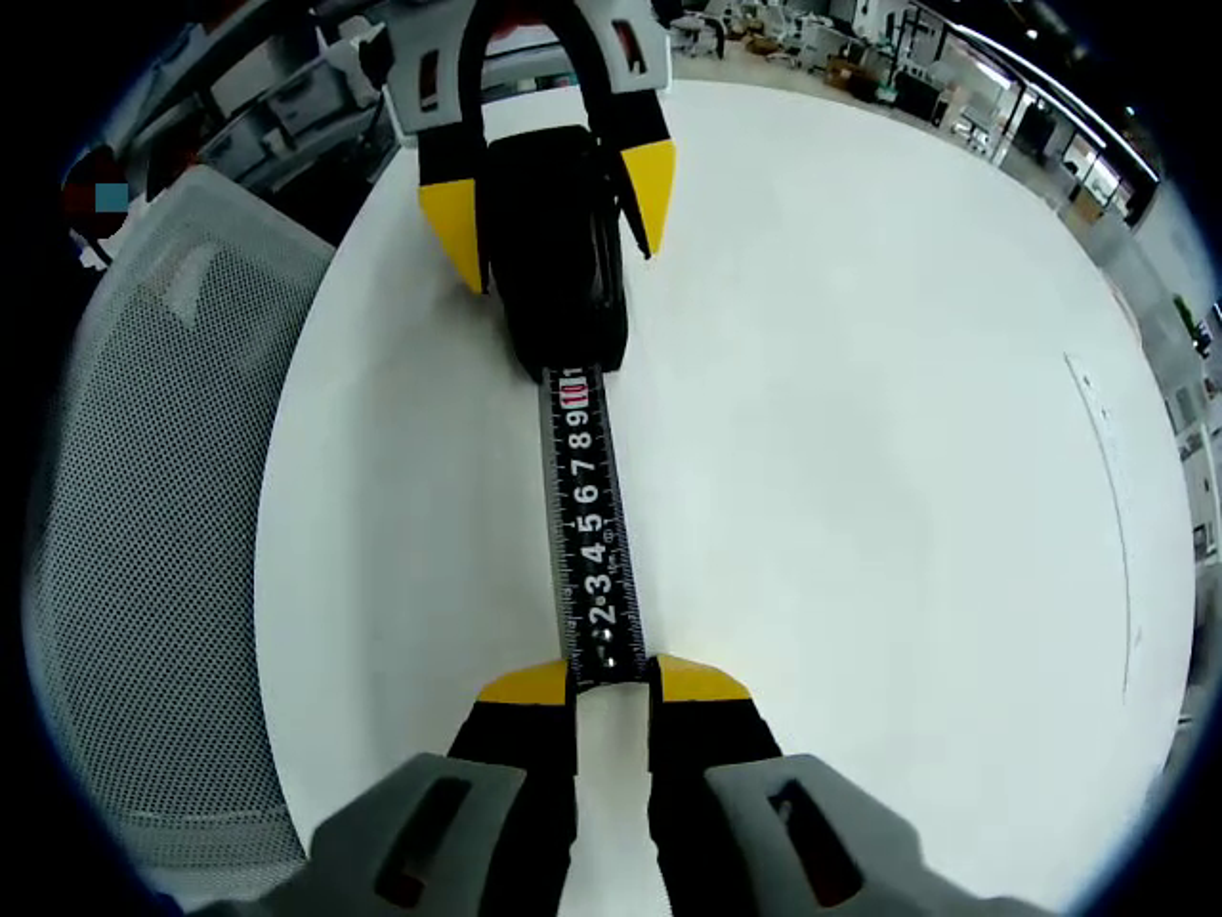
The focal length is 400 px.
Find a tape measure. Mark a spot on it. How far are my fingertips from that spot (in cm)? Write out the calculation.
Where the fingertips would meet: pixel (629, 656), depth ≈ 12.5 cm
Tape measure: pixel (592, 562), depth ≈ 12.1 cm
Ahead = object depth - fingertip depth = 12.1 - 12.5 = -0.4 cm
Right of the fingertips ≈ -1.1 cm
Down from the fingertips ≈ -3.4 cm
Distance = √(ahead² + right² + down²) = √((-0.4)² + (-1.1)² + (-3.4)²) = 3.6 cm
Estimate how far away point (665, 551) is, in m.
0.139
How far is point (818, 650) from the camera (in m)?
0.124
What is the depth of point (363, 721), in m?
0.119
